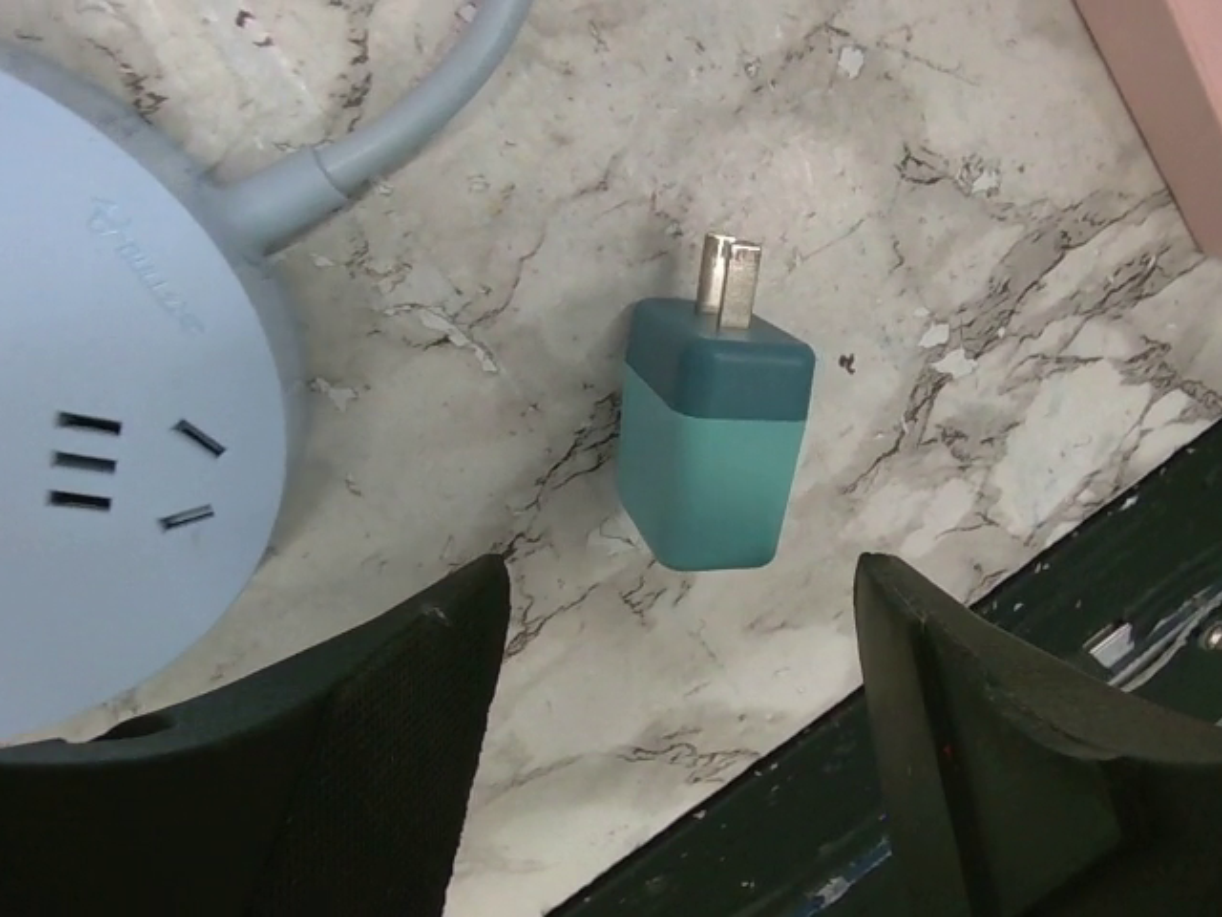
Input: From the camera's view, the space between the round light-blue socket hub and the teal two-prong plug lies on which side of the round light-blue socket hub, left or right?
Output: right
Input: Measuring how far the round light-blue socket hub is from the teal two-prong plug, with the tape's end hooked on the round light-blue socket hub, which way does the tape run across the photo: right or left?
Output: right
